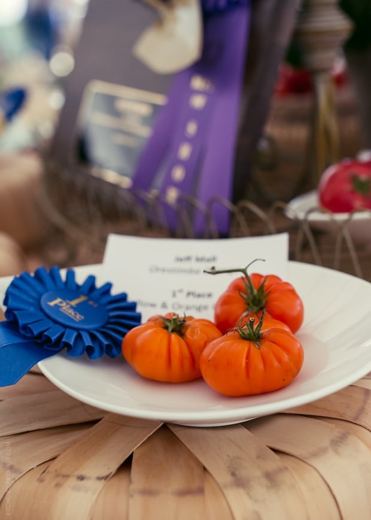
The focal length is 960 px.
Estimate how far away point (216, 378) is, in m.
0.558
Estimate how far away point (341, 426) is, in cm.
59.0
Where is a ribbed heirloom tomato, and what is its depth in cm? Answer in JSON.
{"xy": [251, 359], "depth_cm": 55.4}
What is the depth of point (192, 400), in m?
0.572
